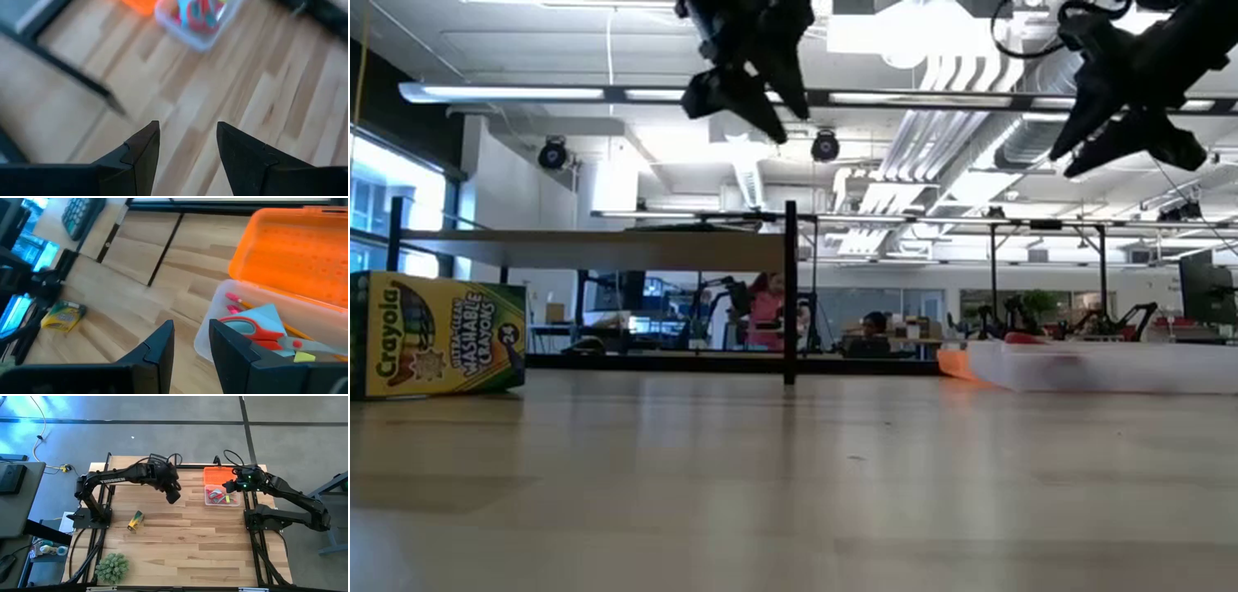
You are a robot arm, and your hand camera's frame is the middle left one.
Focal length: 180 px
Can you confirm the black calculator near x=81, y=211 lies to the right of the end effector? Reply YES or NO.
NO.
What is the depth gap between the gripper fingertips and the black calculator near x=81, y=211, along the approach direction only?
0.282 metres.
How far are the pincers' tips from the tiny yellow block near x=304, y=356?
0.205 metres.
